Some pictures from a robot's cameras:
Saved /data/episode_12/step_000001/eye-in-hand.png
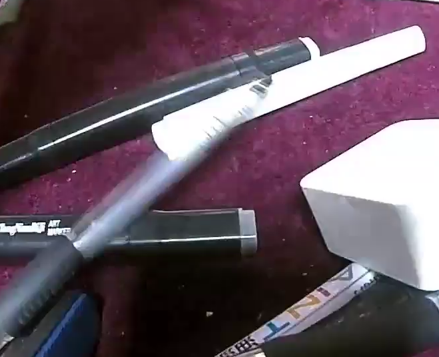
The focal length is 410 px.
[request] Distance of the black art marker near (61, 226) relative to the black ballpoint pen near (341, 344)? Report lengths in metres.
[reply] 0.085
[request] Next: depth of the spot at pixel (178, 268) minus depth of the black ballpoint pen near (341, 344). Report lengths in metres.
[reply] 0.047
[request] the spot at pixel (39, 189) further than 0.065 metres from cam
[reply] Yes.
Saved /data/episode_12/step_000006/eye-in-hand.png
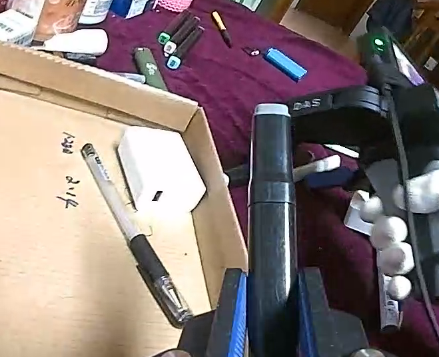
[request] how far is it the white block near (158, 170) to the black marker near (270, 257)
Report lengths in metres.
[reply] 0.164
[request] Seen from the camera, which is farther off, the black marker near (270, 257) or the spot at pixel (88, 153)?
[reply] spot at pixel (88, 153)
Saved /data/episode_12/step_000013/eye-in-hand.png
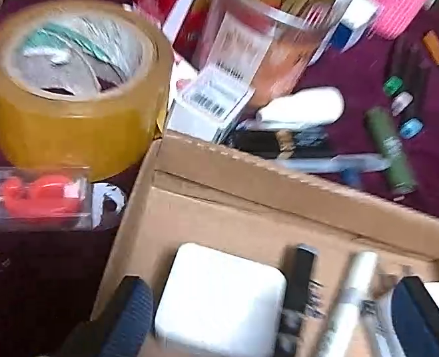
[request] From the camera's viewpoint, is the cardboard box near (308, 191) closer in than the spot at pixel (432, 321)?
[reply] No.
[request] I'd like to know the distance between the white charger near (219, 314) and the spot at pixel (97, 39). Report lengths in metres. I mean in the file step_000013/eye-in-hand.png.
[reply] 0.177
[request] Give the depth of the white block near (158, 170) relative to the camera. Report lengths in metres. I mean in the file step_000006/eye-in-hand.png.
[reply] 0.266
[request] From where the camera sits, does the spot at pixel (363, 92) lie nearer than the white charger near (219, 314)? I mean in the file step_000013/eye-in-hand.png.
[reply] No.
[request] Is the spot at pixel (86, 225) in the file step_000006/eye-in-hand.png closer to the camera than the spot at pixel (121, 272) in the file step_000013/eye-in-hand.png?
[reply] No.
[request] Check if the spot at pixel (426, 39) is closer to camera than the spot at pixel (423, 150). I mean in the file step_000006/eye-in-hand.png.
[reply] No.
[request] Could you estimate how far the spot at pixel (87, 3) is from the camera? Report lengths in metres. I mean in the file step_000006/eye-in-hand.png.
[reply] 0.402
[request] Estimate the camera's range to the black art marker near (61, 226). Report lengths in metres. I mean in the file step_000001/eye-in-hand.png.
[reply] 0.117
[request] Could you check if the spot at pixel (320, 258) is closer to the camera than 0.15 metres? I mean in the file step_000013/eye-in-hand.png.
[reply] No.
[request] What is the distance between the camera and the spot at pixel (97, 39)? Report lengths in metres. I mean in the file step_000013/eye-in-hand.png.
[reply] 0.236
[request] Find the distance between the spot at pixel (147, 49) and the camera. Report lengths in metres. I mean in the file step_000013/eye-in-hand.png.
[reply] 0.221
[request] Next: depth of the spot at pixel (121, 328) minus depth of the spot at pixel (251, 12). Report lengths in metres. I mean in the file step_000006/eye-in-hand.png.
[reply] -0.577
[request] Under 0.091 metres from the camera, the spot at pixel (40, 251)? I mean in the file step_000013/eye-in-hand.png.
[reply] No.
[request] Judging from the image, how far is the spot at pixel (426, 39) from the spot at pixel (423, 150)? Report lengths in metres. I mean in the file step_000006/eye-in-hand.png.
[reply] 3.682
